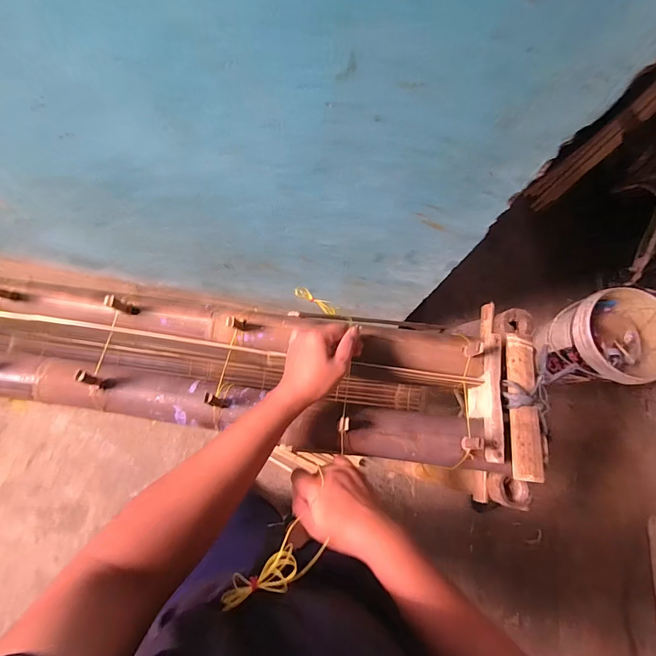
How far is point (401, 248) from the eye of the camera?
80.8cm

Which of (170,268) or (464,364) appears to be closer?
(464,364)

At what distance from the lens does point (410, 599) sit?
39.3 centimetres

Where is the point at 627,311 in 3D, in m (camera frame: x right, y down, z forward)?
(1.036, -0.058, 1.255)

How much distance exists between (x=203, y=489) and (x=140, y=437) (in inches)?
47.60

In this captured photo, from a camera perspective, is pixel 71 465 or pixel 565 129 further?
pixel 71 465

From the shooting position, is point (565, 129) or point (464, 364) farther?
point (464, 364)

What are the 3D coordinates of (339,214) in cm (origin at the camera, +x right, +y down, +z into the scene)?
(2.4, -23.1, 72.8)

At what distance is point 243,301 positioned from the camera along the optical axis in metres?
1.448

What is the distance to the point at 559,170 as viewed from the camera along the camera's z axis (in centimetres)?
152.0

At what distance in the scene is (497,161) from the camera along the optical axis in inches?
19.52

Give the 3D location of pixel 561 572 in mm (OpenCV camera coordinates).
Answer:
(856, 893, 1358)

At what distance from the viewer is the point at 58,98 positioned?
1.803 ft

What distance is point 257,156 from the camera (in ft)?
1.921

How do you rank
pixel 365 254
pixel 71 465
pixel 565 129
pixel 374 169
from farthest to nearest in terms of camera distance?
pixel 71 465 > pixel 365 254 > pixel 374 169 > pixel 565 129

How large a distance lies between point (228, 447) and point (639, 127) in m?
1.759

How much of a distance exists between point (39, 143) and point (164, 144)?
0.274 m

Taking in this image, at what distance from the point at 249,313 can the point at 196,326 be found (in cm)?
8.8

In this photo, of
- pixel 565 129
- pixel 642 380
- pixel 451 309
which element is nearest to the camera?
pixel 565 129

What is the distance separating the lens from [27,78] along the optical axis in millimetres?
521

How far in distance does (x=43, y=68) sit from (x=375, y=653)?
78.9 cm

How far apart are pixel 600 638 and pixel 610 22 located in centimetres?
171.8

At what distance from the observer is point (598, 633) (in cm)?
125.2
